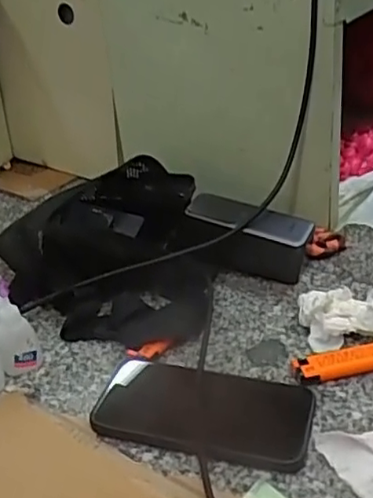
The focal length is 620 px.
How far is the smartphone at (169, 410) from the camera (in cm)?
48.0
